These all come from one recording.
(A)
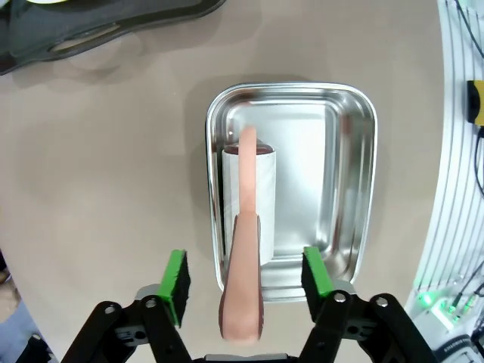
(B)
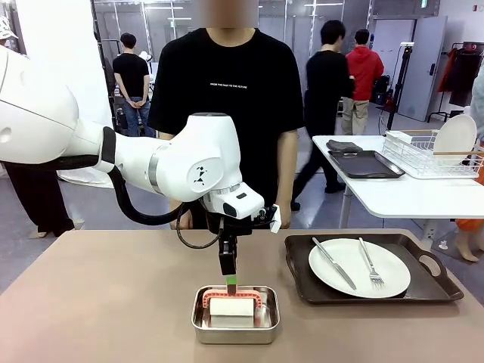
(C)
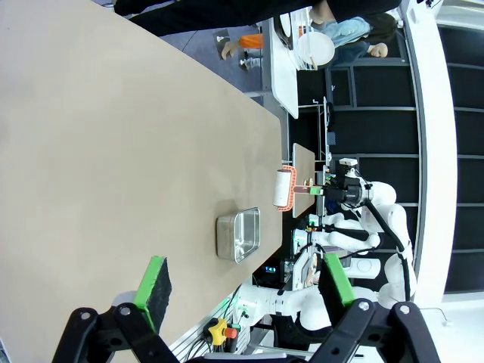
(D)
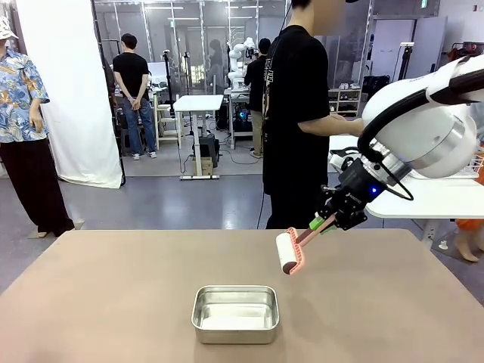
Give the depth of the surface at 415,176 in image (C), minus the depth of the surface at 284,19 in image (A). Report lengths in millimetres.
3715 millimetres
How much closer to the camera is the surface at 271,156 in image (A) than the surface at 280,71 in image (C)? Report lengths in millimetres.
1101 millimetres
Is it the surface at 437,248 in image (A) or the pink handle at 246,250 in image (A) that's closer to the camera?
the pink handle at 246,250 in image (A)
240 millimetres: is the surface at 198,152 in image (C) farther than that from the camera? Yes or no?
yes
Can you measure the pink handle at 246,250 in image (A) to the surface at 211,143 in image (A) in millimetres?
87 millimetres
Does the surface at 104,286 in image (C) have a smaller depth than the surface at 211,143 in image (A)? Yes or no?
no
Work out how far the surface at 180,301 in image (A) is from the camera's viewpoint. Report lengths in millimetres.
112 millimetres
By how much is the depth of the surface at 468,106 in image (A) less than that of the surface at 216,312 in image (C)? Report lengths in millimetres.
608 millimetres
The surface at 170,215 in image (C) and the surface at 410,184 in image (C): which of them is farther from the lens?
the surface at 410,184 in image (C)
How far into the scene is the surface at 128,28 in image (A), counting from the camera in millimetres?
194 millimetres
